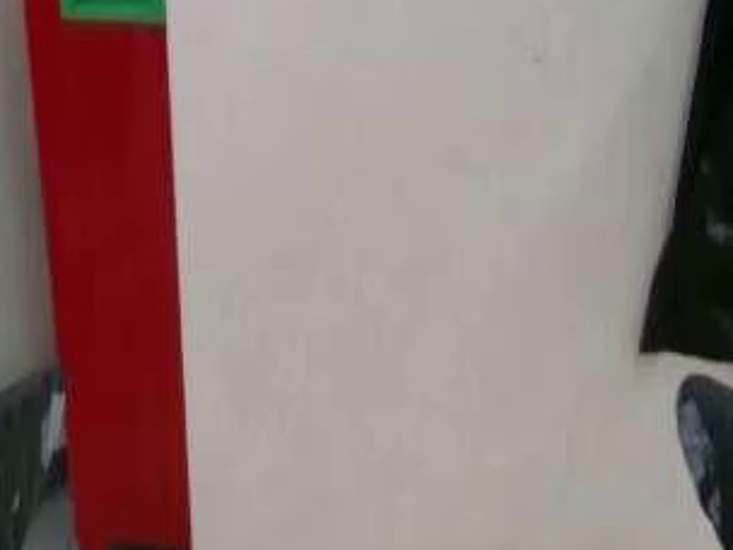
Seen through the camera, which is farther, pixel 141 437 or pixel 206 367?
pixel 141 437

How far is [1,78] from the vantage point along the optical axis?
80.4 centimetres

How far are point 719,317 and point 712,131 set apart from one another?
0.11m

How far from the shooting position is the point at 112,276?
0.78m

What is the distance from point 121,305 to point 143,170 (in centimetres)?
11.0

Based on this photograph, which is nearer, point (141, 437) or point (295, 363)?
point (295, 363)

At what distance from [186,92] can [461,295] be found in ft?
0.82

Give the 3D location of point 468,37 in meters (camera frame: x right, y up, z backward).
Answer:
(0.074, 0.128, -0.595)

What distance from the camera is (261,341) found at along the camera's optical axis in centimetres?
66.0

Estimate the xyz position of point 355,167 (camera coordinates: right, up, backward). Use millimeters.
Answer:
(-9, 61, -620)

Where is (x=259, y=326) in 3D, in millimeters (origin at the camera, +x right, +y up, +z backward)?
(-91, -34, -656)

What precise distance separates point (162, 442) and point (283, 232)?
0.30 m

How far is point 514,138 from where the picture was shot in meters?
0.61

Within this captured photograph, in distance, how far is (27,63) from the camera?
2.691 feet

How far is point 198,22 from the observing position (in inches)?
23.37

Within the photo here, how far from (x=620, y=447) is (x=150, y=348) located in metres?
0.47

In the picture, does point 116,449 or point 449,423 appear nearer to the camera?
point 449,423

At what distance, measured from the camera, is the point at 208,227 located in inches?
24.95

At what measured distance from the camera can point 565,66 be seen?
60.0 centimetres

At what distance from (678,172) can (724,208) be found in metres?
0.04

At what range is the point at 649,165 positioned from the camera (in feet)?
2.02
